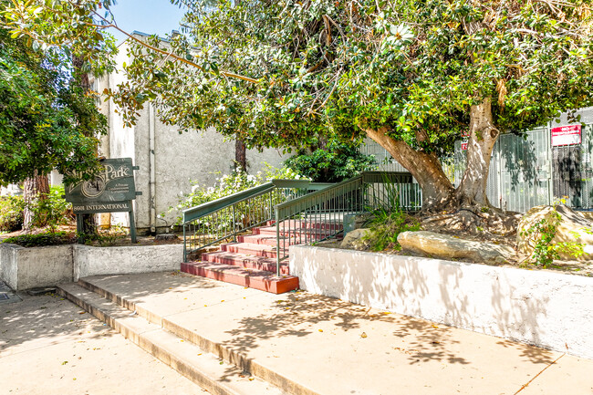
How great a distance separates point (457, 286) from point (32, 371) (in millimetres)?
4554

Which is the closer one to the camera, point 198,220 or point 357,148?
point 198,220

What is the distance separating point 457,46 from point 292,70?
2.31 m

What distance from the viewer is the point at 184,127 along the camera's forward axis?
7805 millimetres

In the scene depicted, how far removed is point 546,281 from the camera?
3.57 m

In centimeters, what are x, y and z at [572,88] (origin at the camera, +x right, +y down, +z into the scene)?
(380, -151, 523)

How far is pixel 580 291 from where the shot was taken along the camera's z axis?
3381 millimetres

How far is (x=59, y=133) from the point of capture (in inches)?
261

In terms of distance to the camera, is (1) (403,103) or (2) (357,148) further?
(2) (357,148)

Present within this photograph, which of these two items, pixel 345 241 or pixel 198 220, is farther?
pixel 198 220

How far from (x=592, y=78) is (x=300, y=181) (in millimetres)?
5693

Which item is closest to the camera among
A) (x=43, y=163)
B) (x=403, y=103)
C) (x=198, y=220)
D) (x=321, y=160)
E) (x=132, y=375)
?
(x=132, y=375)

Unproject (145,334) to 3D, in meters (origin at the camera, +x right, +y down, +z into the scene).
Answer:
(-1.82, 1.65, 4.59)

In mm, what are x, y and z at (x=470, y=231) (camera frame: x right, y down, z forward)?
(2612, 507, 5719)

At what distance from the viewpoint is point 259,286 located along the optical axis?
612 centimetres

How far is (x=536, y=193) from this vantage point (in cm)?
888

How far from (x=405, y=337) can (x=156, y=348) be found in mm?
2712

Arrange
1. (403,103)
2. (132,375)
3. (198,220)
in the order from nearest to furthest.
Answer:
(132,375) < (403,103) < (198,220)

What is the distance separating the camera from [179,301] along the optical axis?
5.64 metres

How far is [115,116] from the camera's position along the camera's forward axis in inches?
521

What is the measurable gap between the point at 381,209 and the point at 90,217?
669 centimetres

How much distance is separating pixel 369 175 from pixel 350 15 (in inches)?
127

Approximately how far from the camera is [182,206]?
10062 mm
